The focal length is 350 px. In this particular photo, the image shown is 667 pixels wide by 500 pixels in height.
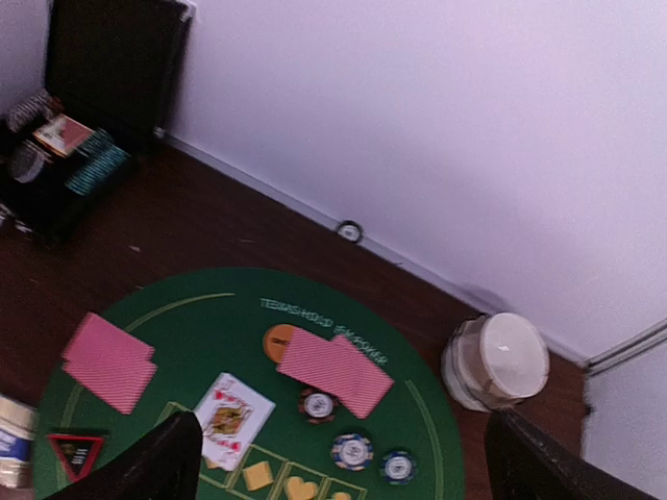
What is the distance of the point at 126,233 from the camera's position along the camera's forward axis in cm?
39.4

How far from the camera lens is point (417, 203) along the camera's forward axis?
1.527ft

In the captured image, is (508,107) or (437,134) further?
(437,134)

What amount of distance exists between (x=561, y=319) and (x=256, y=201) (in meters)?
0.531

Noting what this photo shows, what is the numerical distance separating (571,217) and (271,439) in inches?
17.36

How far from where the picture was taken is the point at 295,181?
20.16 inches

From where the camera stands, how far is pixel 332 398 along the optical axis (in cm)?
35.8

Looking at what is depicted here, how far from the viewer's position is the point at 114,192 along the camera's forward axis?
418mm

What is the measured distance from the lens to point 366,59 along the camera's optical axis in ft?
1.142

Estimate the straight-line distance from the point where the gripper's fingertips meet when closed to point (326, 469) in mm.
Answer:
290

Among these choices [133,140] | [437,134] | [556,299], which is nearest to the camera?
[437,134]

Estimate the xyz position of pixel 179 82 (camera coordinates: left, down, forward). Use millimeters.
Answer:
(233, -241, 444)

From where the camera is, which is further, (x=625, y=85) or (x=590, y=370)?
(x=590, y=370)

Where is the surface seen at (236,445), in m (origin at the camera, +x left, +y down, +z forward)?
(0.103, 0.198, 0.307)

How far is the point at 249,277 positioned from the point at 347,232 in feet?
0.562

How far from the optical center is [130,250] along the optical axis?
0.384m

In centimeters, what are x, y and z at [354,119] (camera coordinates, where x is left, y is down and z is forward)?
(-1.9, -15.4, 40.8)

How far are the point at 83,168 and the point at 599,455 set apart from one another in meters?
0.940

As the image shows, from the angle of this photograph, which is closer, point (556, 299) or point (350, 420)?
point (350, 420)

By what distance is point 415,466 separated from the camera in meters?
0.342

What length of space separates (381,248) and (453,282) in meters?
0.128

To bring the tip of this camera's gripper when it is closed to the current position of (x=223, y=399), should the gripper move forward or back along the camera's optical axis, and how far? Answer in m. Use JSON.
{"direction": "forward", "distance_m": 0.238}

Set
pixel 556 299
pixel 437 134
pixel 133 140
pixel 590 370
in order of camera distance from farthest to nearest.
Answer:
pixel 590 370 → pixel 556 299 → pixel 133 140 → pixel 437 134

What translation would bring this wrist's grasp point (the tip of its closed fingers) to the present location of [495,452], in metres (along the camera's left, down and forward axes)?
(-0.047, 0.009, -0.002)

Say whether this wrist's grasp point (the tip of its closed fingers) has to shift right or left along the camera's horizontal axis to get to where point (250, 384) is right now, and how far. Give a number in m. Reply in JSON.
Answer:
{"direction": "left", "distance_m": 0.095}

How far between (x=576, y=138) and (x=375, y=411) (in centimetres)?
38.4

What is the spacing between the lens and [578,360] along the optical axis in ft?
1.800
